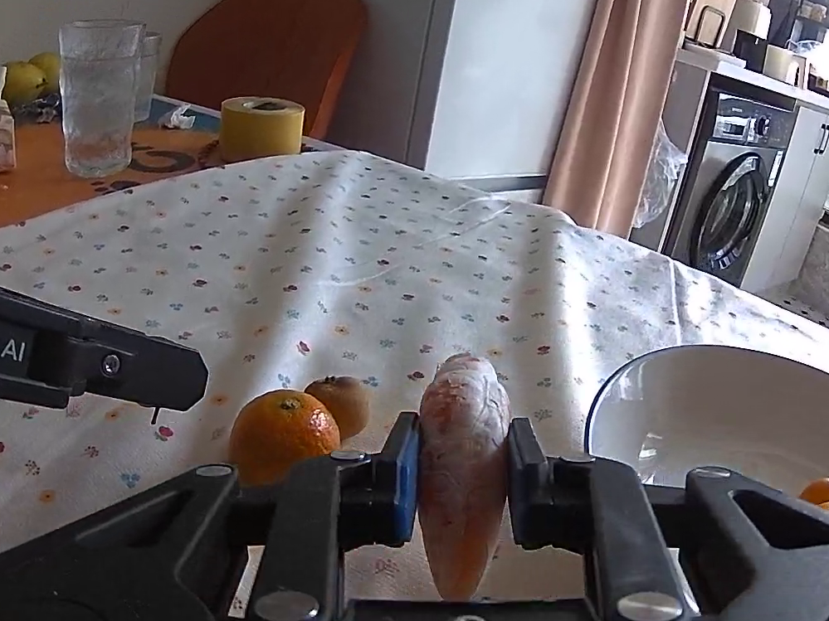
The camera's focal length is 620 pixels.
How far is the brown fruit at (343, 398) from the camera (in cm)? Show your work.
Real span ≈ 2.5 cm
Edges: (326, 377), (365, 427)
Span in the image = √((365 - 326)² + (427 - 377)²) = 63 px
Depth = focal length · real span / span in the image = 620 · 2.5 / 63 = 24.6 cm
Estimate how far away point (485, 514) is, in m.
0.113
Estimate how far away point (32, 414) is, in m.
0.205
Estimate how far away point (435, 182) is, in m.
0.572
